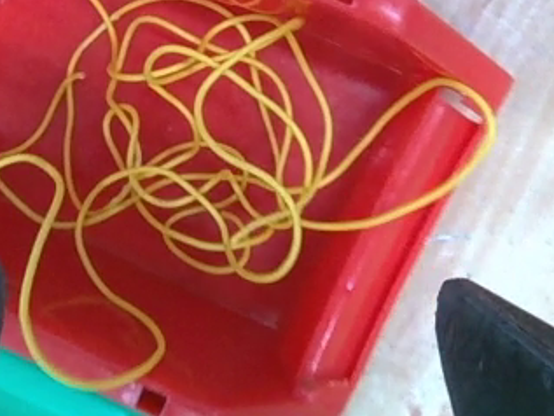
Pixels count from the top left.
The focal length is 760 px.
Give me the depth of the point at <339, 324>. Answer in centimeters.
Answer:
22.4 centimeters
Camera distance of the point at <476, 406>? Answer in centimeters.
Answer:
12.7 centimeters
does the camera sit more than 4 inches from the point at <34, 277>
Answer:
yes
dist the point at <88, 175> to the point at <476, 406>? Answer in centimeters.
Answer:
17.0 centimeters
